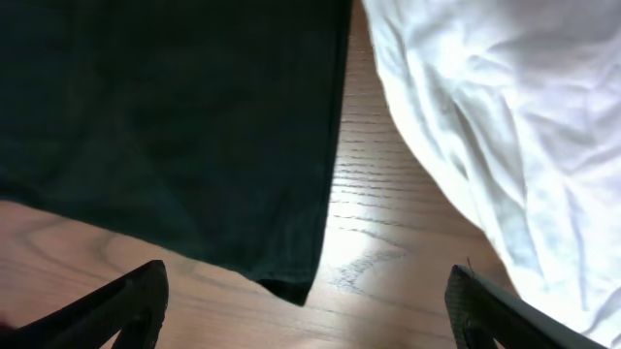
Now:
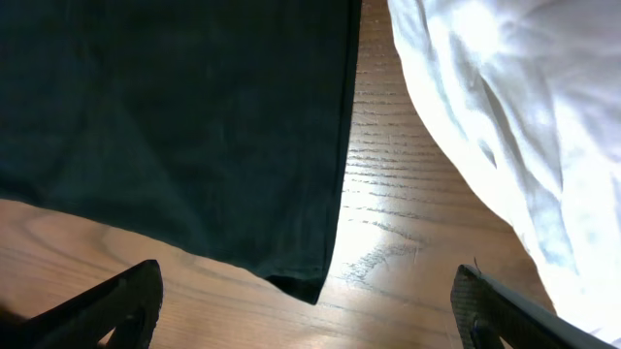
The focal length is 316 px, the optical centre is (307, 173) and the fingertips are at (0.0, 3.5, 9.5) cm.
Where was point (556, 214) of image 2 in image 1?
[521, 221]
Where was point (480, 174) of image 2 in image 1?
[456, 185]
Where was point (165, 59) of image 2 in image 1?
[165, 78]
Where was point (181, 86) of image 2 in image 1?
[180, 103]
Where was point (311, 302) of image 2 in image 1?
[302, 304]
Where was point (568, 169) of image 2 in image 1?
[530, 181]
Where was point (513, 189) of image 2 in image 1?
[483, 199]
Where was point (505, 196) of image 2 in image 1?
[476, 205]
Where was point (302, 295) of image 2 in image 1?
[291, 297]
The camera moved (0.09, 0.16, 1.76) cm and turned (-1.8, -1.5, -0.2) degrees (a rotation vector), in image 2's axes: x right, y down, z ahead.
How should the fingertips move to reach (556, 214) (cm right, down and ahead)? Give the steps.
Same point in image 1: (521, 221)
Lens distortion: small
With the camera's turn undone = (521, 221) rotated by (1.8, 1.5, 0.2) degrees = (532, 212)
Parallax in x = 532 - 556 = -24 px
Pixels from centre = 532 - 307 = 225 px
Depth = (focal length × move right - pixels from centre × move ahead) / parallax = (316 × 0.09 - 225 × 1.76) / (-24) = (28.44 - 396) / (-24) = -367.56 / (-24) = 15.3 cm
Right of the camera = (x - centre x) × depth / focal length = (556 - 307) × 15.3 / 316 = 12.1 cm
Down from the camera = (y - centre y) × depth / focal length = (214 - 173) × 15.3 / 316 = 2.0 cm
Offset = (right, down, depth) - fingertips = (12.1, 2.0, 15.3) - (0.0, 3.5, 9.5) = (12.1, -1.5, 5.8) cm
Would the fingertips close on that exact spot? no
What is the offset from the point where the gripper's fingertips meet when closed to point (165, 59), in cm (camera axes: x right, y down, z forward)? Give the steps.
Same point in image 1: (165, 78)
Lens distortion: small
With the camera's turn undone = (165, 78) rotated by (1.8, 1.5, 0.2) degrees = (174, 68)
Parallax in x = 174 - 165 = 9 px, too small to triangulate
Estimated depth ≈ 18.9 cm
Right of the camera = (x - centre x) × depth / focal length = (165 - 307) × 18.9 / 316 = -8.5 cm
Down from the camera = (y - centre y) × depth / focal length = (59 - 173) × 18.9 / 316 = -6.8 cm
Offset = (right, down, depth) - fingertips = (-8.5, -6.8, 18.9) - (0.0, 3.5, 9.5) = (-8.5, -10.3, 9.4) cm
Would the fingertips close on that exact spot? no
